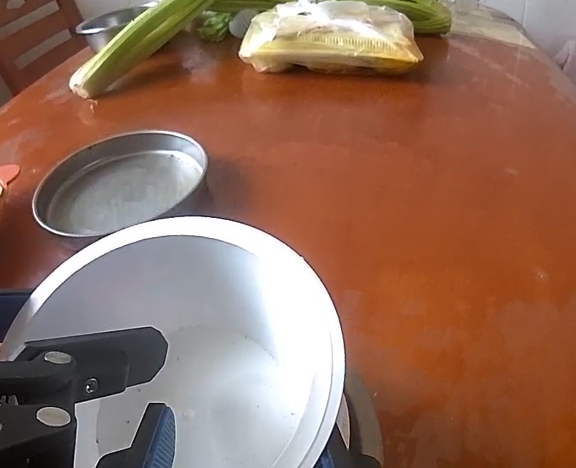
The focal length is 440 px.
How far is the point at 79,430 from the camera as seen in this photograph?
132 mm

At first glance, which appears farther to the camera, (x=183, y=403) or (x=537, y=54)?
(x=537, y=54)

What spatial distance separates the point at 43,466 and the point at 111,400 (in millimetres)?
89

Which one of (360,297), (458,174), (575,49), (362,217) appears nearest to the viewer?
(360,297)

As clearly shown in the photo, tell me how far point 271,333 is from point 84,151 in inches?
11.10

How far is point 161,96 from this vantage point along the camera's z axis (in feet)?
1.590

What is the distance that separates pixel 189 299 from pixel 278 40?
1.324 ft

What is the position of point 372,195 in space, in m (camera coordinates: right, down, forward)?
(0.062, -0.029, 0.323)

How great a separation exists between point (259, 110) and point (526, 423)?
363 mm

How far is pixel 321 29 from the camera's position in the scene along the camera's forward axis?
0.490 metres

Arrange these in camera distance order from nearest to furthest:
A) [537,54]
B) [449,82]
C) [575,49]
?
[449,82] < [537,54] < [575,49]

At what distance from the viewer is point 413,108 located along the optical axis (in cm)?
44.1

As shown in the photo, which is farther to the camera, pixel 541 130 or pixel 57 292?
pixel 541 130

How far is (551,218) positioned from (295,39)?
1.095 feet

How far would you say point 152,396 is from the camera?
0.147 meters

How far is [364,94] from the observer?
1.534ft

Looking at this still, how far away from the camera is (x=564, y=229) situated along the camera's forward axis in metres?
0.297

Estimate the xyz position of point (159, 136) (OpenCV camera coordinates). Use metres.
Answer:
(-0.108, -0.086, 0.363)

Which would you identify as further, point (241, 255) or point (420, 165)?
point (420, 165)

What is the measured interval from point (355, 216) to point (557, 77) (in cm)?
53.1

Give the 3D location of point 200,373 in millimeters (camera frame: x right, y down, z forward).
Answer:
(-32, 50, 153)

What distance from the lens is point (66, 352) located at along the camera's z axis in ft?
0.338

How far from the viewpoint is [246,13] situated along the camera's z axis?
0.610 metres
